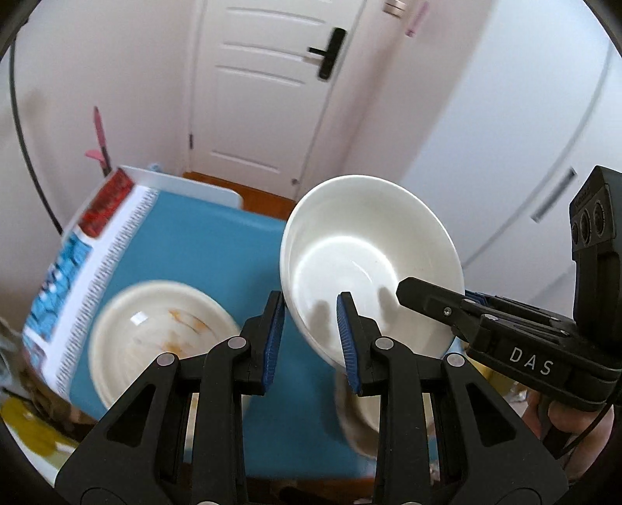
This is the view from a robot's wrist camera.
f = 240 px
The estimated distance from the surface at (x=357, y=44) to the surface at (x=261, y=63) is 48 centimeters.
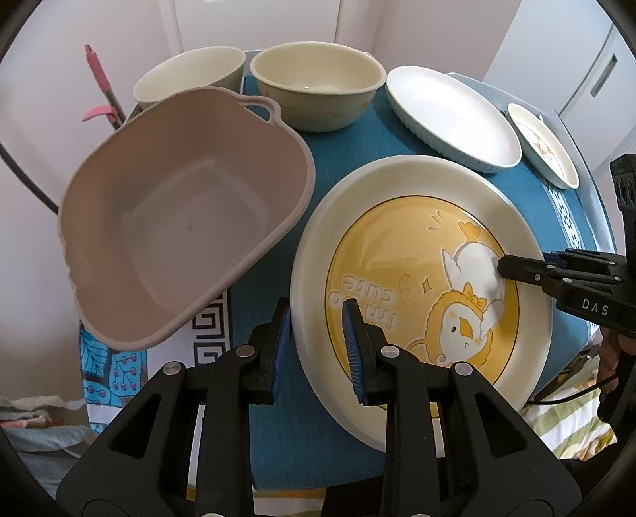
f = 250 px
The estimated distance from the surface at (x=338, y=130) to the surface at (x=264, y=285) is 17 centimeters.
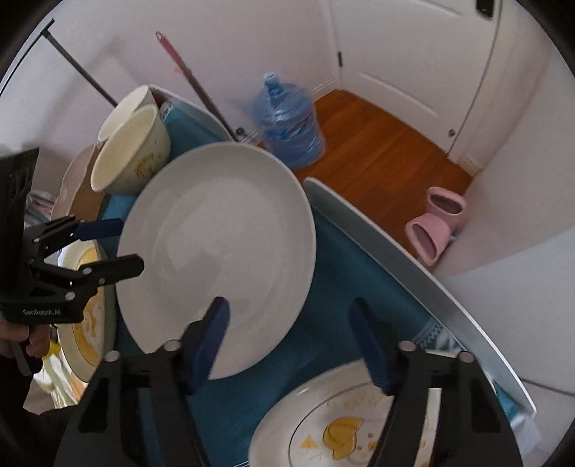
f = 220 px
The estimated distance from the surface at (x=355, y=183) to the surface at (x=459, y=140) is 65 centimeters.
